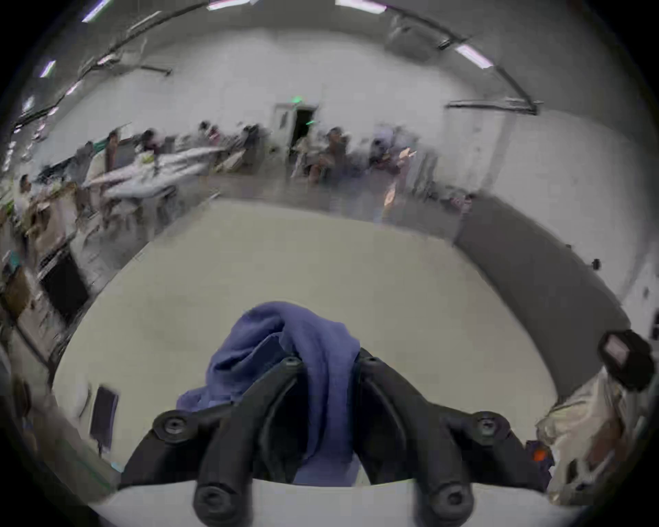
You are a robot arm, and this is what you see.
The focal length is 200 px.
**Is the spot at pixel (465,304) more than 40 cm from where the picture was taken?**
Yes.

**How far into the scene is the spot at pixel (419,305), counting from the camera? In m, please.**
Around 0.736 m.

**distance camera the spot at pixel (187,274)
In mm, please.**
Around 602 mm.

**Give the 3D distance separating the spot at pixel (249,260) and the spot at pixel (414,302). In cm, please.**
Around 69.4 cm.

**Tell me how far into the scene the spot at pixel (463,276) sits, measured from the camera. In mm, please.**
Around 1016 mm.

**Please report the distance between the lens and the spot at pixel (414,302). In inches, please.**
Around 29.3 in.

